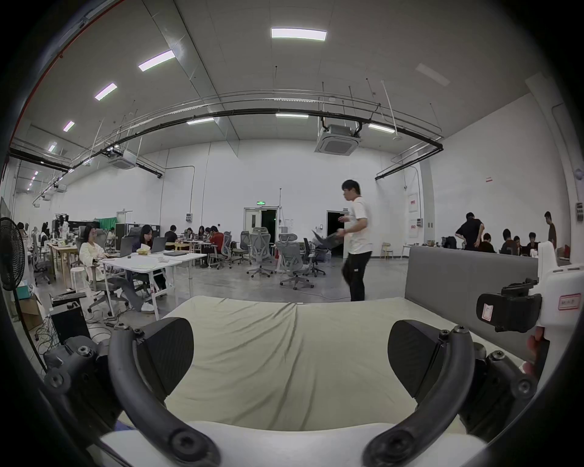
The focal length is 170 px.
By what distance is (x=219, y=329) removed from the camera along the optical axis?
2.863 feet

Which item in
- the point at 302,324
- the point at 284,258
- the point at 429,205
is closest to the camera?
the point at 302,324

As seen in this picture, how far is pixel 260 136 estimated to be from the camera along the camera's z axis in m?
6.29

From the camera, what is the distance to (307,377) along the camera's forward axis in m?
0.56

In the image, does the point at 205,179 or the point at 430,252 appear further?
the point at 205,179

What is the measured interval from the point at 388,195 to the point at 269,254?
235.63 inches

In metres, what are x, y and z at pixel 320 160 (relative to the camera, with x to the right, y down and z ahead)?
(1.171, -3.062, 6.695)

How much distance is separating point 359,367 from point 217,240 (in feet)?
14.68

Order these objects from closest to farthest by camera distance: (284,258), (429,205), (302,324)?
(302,324) → (284,258) → (429,205)

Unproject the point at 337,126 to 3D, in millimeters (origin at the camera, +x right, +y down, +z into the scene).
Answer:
(1028, -2439, 3364)

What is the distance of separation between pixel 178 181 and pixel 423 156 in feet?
30.74

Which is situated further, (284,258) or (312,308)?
(284,258)

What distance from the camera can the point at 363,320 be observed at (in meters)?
1.04

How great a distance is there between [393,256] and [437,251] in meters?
6.89

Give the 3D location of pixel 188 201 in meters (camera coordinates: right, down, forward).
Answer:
(-4.305, -1.370, 6.305)

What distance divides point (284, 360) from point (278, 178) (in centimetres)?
661.9

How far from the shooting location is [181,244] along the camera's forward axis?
14.393ft

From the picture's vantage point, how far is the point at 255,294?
2823 millimetres

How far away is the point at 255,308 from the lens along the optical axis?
121.2 cm

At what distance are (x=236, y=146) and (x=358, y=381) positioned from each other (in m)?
7.66

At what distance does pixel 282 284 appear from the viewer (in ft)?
11.14

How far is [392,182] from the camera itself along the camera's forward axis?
6.80m
